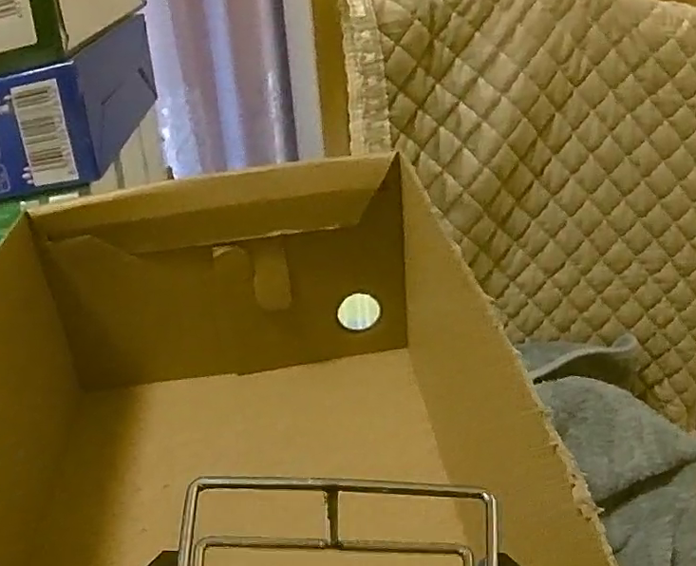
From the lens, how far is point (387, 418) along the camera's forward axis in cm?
38.7

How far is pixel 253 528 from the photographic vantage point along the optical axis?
0.320 m

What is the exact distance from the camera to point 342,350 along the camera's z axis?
43.3cm

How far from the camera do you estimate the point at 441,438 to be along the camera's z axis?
35.4 centimetres

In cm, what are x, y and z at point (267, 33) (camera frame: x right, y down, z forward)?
(-16.3, -52.4, 141.8)

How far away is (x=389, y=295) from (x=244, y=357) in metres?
0.095

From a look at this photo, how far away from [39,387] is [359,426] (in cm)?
17.6

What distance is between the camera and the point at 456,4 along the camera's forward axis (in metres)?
0.612

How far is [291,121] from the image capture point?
4.887ft

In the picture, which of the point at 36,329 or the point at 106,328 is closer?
the point at 36,329

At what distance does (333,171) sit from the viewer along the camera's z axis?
376 mm

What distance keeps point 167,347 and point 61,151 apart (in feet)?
0.559

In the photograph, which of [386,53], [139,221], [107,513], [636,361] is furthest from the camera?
[636,361]

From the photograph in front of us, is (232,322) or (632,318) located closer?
(232,322)

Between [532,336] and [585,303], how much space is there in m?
0.068

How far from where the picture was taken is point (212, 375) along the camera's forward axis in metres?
0.430

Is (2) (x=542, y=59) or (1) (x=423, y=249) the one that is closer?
(1) (x=423, y=249)

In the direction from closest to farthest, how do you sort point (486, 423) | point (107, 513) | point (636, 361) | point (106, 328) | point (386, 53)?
point (486, 423), point (107, 513), point (106, 328), point (386, 53), point (636, 361)

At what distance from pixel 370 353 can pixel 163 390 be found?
129 mm

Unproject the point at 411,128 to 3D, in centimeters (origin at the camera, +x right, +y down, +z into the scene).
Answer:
(5.8, -14.4, 64.8)

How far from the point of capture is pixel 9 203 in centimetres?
48.4

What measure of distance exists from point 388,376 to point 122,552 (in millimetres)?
185

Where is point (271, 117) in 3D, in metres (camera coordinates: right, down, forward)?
(-0.163, -0.362, 1.513)
